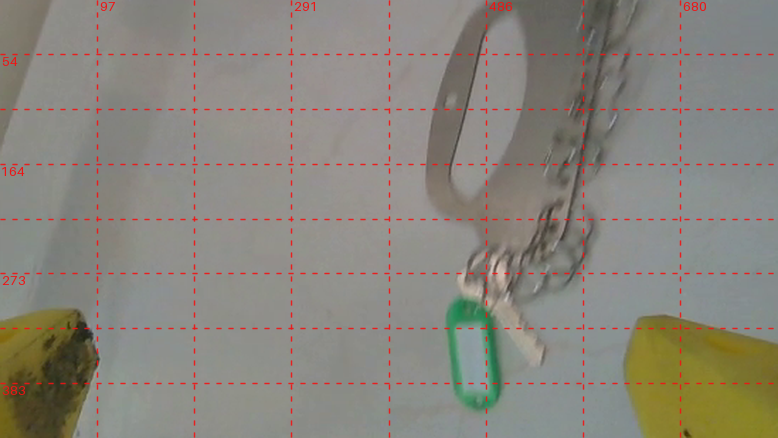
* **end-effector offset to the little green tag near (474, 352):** 2.1 inches right; 5.0 inches down; 4.5 inches forward.
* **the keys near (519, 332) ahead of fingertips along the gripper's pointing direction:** 4.4 inches.
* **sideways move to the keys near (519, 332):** 2.8 inches right.
